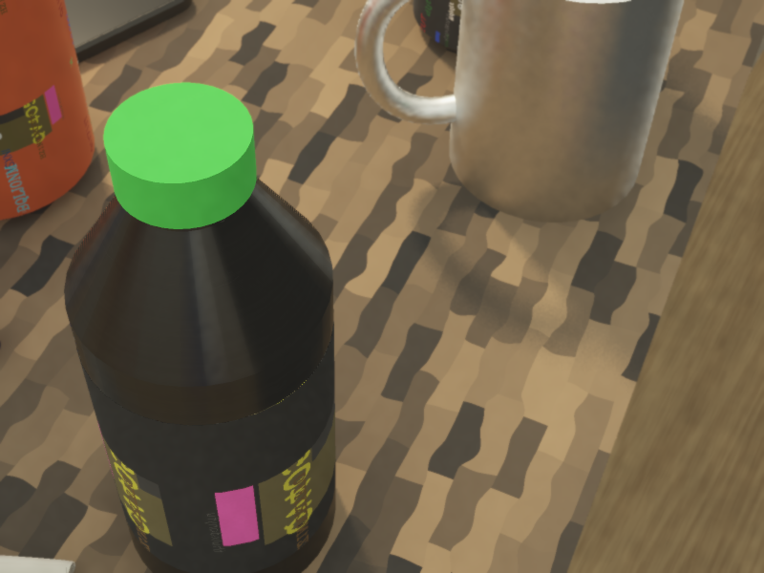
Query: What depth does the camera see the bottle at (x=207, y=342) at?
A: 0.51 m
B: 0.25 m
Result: B
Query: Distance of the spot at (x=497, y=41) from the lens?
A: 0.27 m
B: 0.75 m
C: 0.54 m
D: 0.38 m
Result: D
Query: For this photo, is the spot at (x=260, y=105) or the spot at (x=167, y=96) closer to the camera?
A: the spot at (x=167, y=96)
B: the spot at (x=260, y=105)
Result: A
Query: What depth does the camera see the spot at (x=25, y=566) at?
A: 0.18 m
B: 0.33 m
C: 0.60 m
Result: B
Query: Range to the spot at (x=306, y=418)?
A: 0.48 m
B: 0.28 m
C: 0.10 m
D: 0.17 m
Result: B
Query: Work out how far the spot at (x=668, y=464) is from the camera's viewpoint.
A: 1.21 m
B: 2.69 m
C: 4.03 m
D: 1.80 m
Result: A
